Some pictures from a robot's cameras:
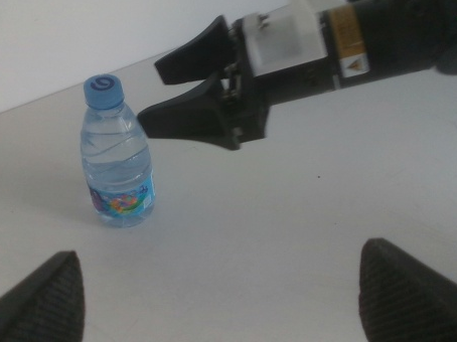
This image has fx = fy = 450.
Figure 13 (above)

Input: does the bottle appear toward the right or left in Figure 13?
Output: Left.
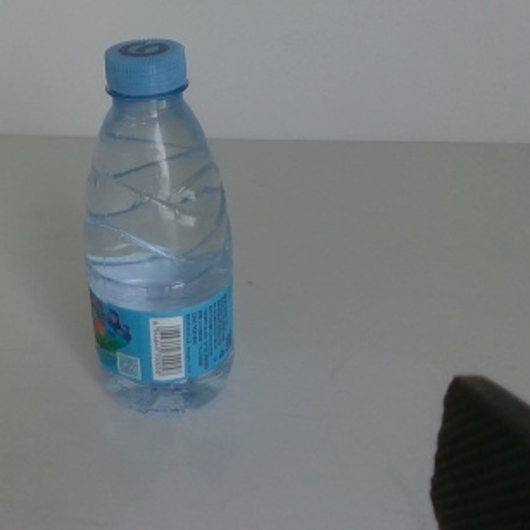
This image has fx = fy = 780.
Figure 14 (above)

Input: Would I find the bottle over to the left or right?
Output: Left.
